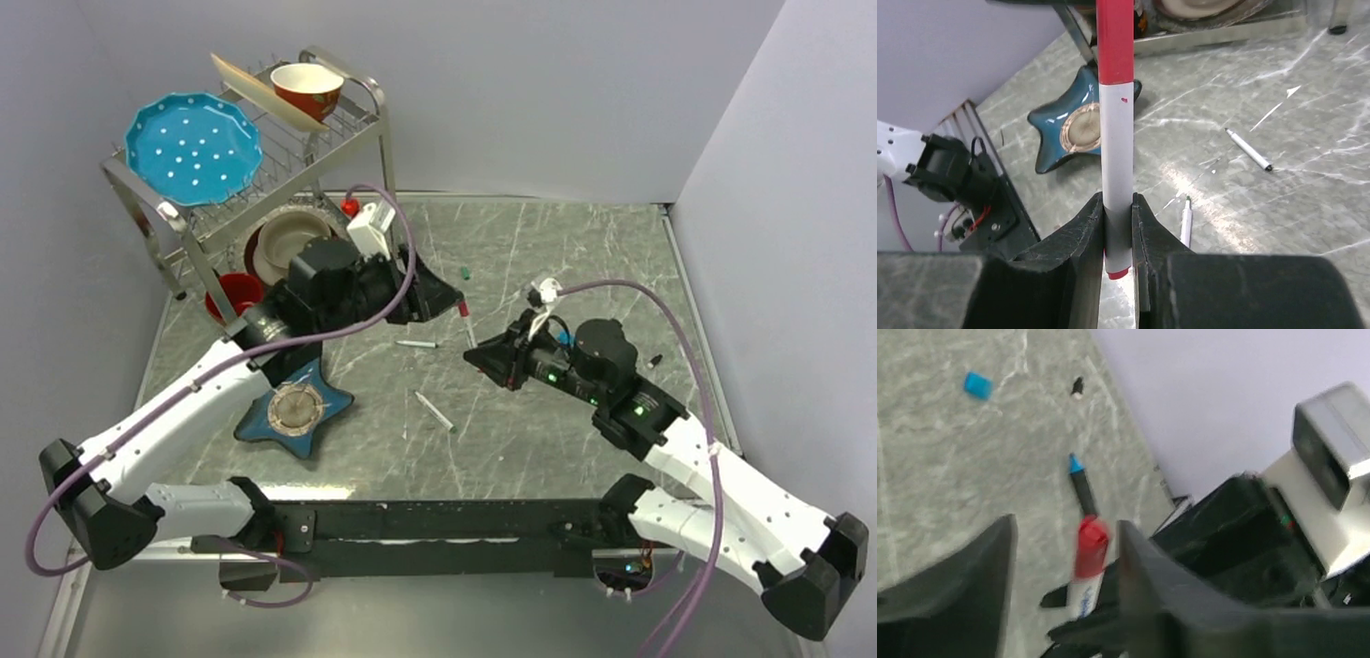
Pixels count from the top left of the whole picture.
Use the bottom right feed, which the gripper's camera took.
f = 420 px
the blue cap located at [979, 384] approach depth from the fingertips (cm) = 33
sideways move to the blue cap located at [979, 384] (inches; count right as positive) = -5
